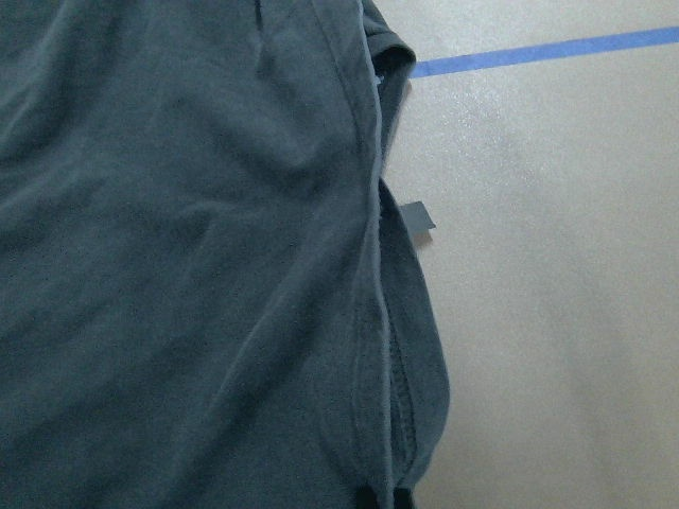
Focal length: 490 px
1. closer one? the spot at <440, 27> / the spot at <638, 403>
Tell me briefly.
The spot at <638, 403>.
2. Estimate depth: the spot at <639, 462>. Tell me briefly.
It's 20.0 cm away.
3. Estimate depth: the spot at <599, 23>. Tell me briefly.
Roughly 26.9 cm from the viewpoint.
4. What distance is the spot at <110, 168> from the camera at? Tell me briefly.
Maybe 25.5 cm.
